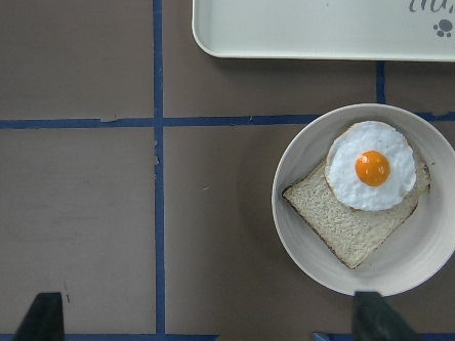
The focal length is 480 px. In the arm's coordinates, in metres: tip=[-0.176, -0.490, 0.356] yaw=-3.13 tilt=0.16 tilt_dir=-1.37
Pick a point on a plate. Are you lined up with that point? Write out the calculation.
Plate: pixel (422, 245)
Where the gripper would land: (191, 200)
Gap right in the picture: about 0.242 m
Gap up in the picture: about -0.050 m
Picture right, in the arm's axes = (cos(yaw), sin(yaw)) = (cos(-3.13), sin(-3.13)) = (-1.000, -0.012)
Picture up, in the arm's axes = (-sin(yaw), cos(yaw)) = (0.012, -1.000)
Move = gap right * picture right + gap up * picture up = 0.242 * (-1.000, -0.012) + (-0.050) * (0.012, -1.000) = (-0.243, 0.047) m
Goal = tip + move = (-0.176, -0.490) + (-0.243, 0.047) = (-0.419, -0.443) m
Distance to move = sqrt((-0.243)^2 + 0.047^2) = 0.248 m
Lined up (within 0.02 m)? 0.248 >= 0.02, so no
